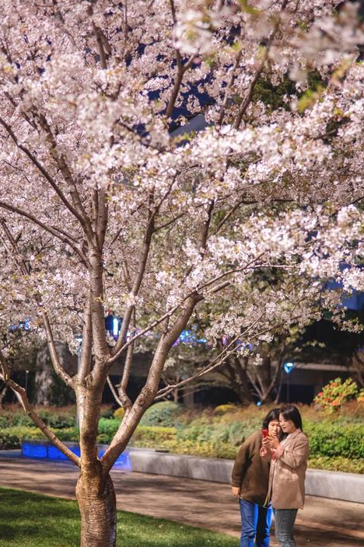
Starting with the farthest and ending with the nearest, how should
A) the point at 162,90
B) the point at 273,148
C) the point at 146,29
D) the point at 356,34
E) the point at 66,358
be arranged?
the point at 66,358 > the point at 162,90 > the point at 146,29 > the point at 273,148 > the point at 356,34

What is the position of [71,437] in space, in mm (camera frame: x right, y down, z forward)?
(-3842, 5742, 23831)

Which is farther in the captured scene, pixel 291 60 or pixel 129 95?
pixel 291 60

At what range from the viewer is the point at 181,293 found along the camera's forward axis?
6396 millimetres

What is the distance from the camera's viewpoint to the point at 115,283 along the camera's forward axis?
8551mm

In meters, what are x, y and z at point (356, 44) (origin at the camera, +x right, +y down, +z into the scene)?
(1.28, -1.68, 5.09)

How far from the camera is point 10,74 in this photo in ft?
18.6

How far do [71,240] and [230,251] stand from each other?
1.69 meters

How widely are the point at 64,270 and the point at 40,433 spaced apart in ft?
56.5

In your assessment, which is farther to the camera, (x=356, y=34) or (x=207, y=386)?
(x=207, y=386)

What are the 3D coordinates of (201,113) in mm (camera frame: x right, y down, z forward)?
(240, -1937, 8375)

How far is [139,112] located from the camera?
5.44 metres

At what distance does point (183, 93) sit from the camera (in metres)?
8.37

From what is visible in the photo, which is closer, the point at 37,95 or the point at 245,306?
the point at 37,95

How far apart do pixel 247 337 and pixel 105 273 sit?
8.08 ft

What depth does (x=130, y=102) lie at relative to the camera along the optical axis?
16.7 ft

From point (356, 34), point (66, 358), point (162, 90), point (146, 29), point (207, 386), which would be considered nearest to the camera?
point (356, 34)

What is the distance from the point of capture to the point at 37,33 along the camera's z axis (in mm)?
6415

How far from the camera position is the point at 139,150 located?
515 cm

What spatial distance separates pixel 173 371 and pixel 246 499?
17131mm

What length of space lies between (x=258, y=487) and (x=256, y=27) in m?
4.66

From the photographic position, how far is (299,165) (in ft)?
17.7

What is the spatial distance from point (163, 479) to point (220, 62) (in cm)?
1129
